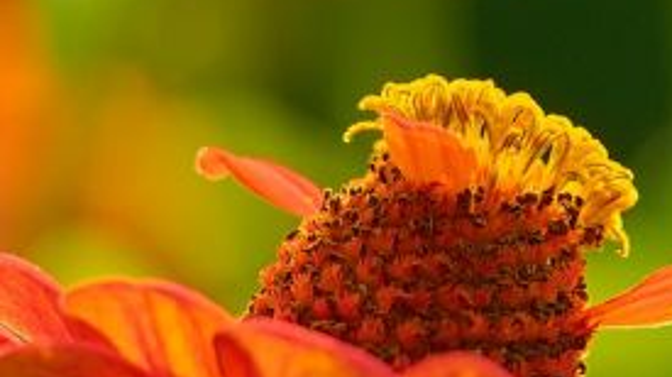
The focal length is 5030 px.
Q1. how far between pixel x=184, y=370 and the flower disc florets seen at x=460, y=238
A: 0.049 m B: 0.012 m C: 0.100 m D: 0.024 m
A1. D

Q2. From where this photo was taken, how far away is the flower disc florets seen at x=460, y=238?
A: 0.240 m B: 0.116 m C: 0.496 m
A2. A

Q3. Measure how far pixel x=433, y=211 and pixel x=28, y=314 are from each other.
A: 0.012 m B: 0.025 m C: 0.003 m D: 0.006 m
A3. B

